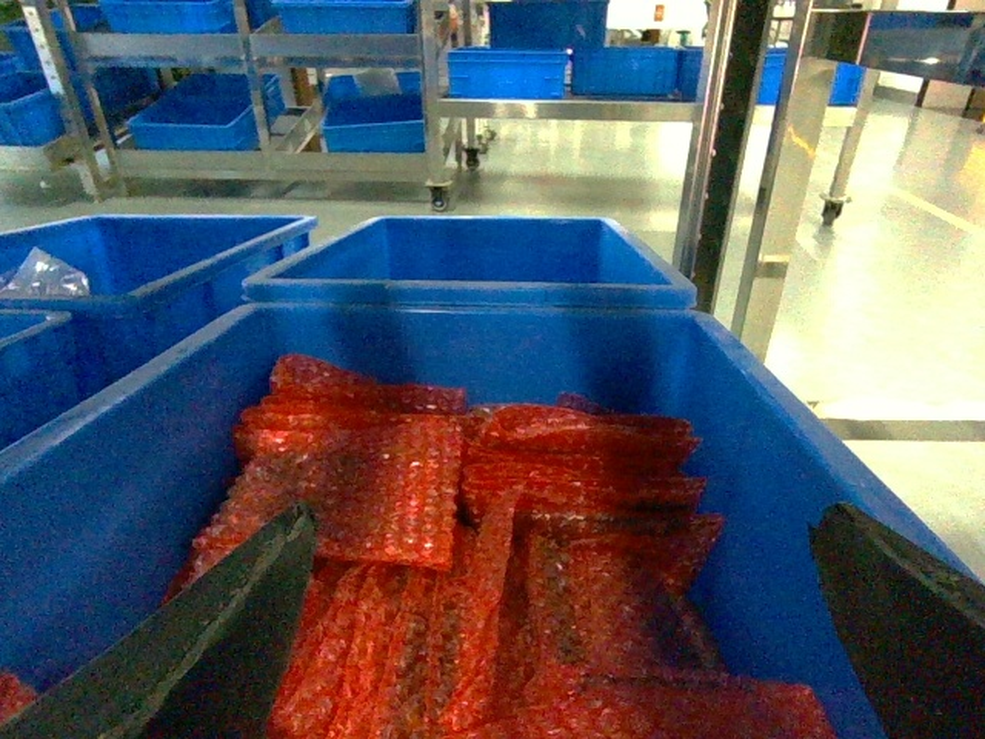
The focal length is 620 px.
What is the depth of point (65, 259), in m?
0.847
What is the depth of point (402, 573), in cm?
30.6
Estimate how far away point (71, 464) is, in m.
0.265
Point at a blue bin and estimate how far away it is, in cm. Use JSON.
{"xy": [367, 265], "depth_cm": 77.9}
